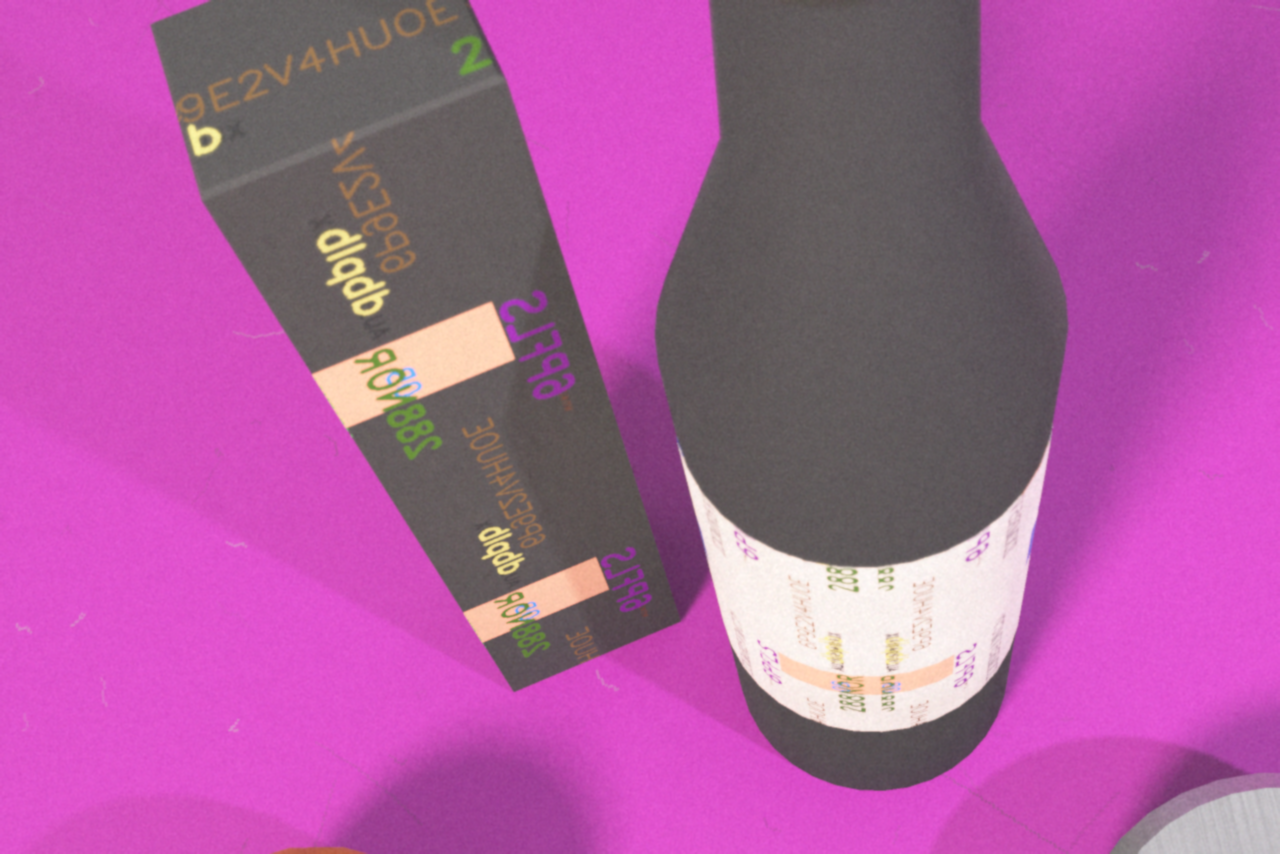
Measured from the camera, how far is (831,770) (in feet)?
1.03

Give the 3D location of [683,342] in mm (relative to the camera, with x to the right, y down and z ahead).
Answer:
(6, -12, 208)

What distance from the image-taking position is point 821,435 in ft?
0.65

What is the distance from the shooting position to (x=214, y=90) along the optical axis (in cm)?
19.9

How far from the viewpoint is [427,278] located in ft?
0.71

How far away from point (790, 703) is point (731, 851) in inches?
1.95

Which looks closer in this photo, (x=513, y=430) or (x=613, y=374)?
(x=513, y=430)

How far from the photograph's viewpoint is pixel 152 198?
17.35 inches

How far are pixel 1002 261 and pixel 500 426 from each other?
9.8 cm

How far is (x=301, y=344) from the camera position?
0.719ft

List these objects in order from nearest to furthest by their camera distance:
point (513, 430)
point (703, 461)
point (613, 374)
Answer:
point (703, 461)
point (513, 430)
point (613, 374)

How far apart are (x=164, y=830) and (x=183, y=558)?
6.9 cm

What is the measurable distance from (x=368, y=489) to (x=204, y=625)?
0.170ft

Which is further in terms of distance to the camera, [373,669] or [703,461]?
[373,669]

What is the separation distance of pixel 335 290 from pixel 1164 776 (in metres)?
0.21

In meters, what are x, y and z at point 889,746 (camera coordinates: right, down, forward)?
(0.050, 0.063, 0.295)

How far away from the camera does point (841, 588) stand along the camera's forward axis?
9.06 inches

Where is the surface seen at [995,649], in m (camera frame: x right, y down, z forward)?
(0.066, 0.041, 0.277)

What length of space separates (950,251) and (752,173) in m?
0.03

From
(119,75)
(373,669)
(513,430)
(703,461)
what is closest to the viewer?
(703,461)

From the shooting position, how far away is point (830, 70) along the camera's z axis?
154 mm

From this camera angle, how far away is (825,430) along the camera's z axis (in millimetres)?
197
